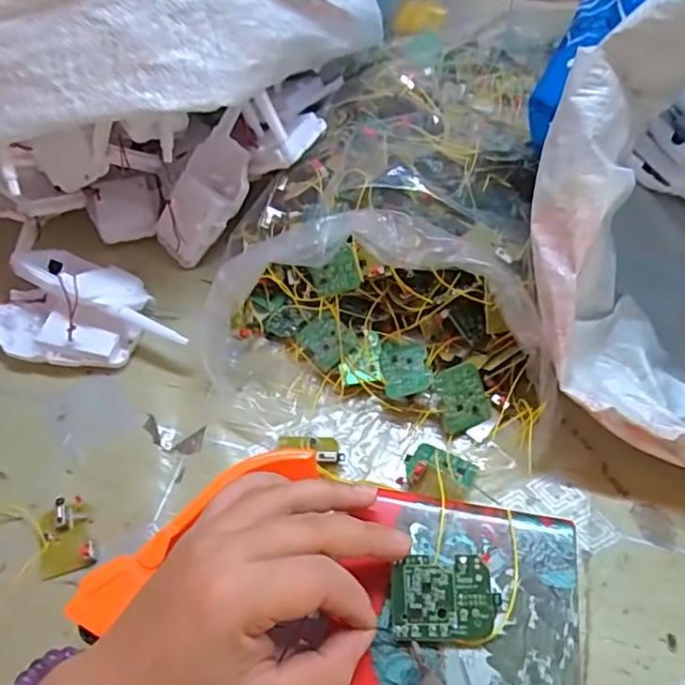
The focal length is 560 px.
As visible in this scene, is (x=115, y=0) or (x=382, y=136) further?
(x=382, y=136)

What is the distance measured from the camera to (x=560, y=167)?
0.316m

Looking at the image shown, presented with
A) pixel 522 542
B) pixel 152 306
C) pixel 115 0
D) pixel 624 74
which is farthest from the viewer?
pixel 152 306

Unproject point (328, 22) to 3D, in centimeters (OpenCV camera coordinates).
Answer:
(-1.0, -22.6, 39.6)

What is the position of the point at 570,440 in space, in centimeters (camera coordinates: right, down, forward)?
(15.7, 6.7, 38.7)

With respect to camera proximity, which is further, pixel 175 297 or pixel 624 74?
pixel 175 297

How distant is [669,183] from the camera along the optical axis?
48.3 centimetres

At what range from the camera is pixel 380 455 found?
0.385 meters

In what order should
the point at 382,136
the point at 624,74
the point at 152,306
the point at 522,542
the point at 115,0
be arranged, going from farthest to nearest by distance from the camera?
the point at 152,306 > the point at 382,136 > the point at 115,0 > the point at 624,74 > the point at 522,542

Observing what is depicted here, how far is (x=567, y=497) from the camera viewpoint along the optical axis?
0.365m

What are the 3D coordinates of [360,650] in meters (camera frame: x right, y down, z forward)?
(0.007, 0.124, 0.227)

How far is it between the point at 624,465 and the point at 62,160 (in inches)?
18.67

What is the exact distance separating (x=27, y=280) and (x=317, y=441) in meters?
0.261

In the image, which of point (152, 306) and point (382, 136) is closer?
point (382, 136)

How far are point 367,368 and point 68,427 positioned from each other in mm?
220

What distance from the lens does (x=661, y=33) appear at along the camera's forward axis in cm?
28.5

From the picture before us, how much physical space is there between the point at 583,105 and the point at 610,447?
221mm

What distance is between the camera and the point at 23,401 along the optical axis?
41.5 cm

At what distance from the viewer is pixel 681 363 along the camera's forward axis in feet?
1.353

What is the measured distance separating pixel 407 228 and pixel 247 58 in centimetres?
15.2

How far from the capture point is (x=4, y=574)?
13.83 inches

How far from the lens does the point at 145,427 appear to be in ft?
1.316

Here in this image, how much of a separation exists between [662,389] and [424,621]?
0.228 metres
